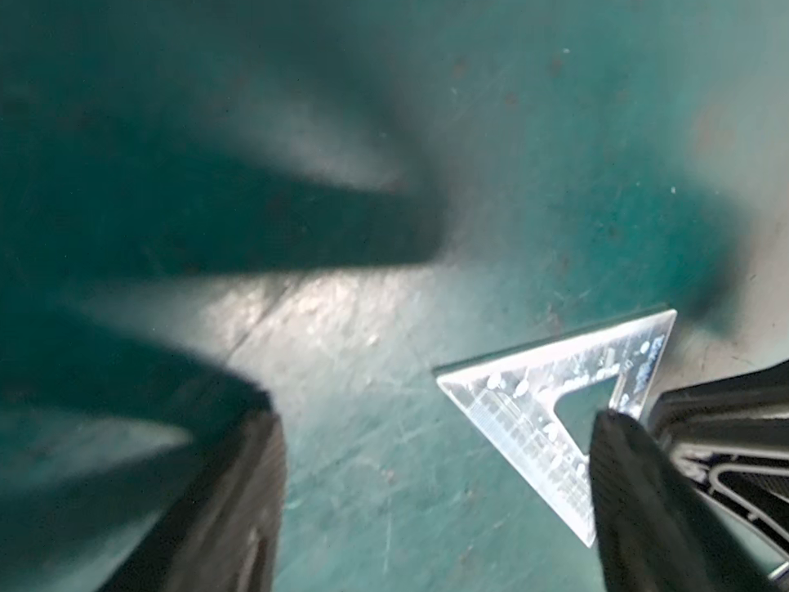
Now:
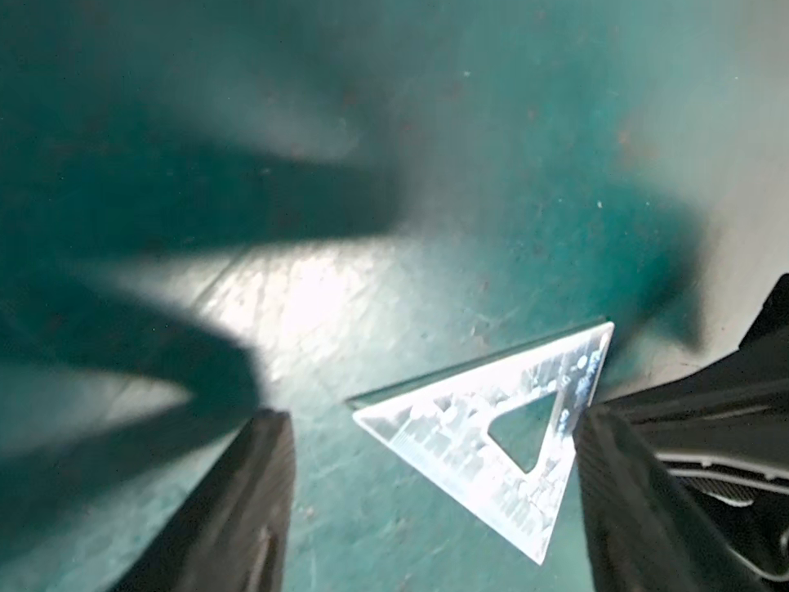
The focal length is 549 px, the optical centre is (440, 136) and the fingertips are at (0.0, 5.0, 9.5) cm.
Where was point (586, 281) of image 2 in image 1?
[654, 267]
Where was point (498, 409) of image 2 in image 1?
[564, 387]
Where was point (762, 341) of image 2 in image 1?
out of view
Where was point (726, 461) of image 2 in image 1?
out of view
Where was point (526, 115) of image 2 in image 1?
[616, 95]
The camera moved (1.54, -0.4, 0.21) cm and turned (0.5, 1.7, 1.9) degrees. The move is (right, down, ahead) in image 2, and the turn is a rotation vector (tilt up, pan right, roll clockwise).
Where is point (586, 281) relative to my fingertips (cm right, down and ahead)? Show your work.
Same point in image 1: (654, 267)
Lens distortion: small
With the camera's turn undone = (654, 267) rotated by (-0.5, -1.7, -1.9) degrees = (640, 264)
Disparity in x = 640 - 586 = 54 px
Pixels from centre = 640 - 440 = 200 px
Depth = (focal length * move right - pixels from centre * move ahead) / disparity = (549 * 1.54 - 200 * 0.21) / 54 = (845.46 - 42) / 54 = 803.46 / 54 = 14.9 cm
Right of the camera: about 4.0 cm
Down from the camera: about 3.7 cm
From the fingertips = (right, down, depth) - fingertips = (4.0, 3.7, 14.9) - (0.0, 5.0, 9.5) = (4.0, -1.3, 5.4) cm
Between the fingers? no
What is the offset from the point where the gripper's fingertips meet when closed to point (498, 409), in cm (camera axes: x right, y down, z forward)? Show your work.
Same point in image 1: (564, 387)
Lens distortion: small
With the camera's turn undone = (564, 387) rotated by (-0.5, -1.7, -1.9) degrees = (556, 387)
Disparity in x = 556 - 498 = 58 px
Pixels from centre = 556 - 440 = 116 px
Depth = (focal length * move right - pixels from centre * move ahead) / disparity = (549 * 1.54 - 116 * 0.21) / 58 = (845.46 - 24.36) / 58 = 821.1 / 58 = 14.2 cm
Right of the camera: about 1.5 cm
Down from the camera: about 6.6 cm
From the fingertips = (right, down, depth) - fingertips = (1.5, 6.6, 14.2) - (0.0, 5.0, 9.5) = (1.5, 1.6, 4.7) cm
Between the fingers? no
